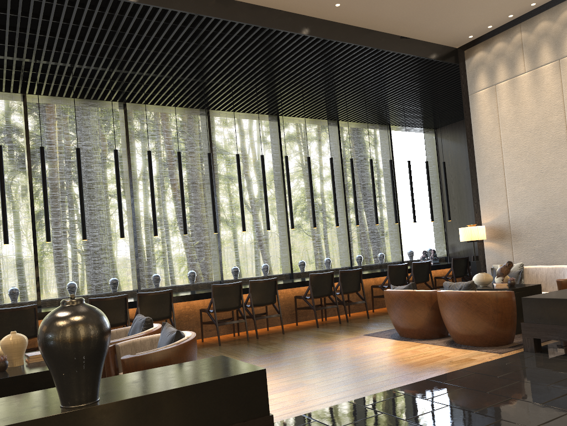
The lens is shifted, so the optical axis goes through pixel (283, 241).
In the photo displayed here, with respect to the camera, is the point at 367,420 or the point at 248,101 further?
the point at 248,101

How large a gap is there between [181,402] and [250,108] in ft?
24.8

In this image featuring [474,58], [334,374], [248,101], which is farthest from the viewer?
[248,101]

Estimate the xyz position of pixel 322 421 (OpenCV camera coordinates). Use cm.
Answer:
(26, 118, 321)

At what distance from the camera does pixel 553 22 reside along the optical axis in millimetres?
6509

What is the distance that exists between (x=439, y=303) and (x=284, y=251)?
15.9 ft

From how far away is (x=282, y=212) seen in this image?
9740 millimetres

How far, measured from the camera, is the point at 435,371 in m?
4.27

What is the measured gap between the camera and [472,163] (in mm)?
7714

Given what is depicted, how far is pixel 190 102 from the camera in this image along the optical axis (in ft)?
28.4

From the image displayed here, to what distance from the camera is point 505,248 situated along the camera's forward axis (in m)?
7.32

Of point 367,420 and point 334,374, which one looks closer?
point 367,420

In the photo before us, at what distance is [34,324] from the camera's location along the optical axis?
18.4ft

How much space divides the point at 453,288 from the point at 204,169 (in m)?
5.31

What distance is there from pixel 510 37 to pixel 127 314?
653cm

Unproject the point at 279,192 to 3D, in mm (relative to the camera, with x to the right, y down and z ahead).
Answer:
(-84, -992, 9872)

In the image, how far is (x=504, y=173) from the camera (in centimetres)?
727

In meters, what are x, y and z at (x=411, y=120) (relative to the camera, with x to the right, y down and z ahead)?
(2.87, -2.73, 11.00)

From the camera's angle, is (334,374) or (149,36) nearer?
(334,374)

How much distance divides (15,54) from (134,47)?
147 centimetres

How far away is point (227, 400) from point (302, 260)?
7471 millimetres

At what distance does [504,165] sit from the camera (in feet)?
23.8

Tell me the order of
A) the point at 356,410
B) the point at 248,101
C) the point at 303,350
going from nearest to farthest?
the point at 356,410 < the point at 303,350 < the point at 248,101
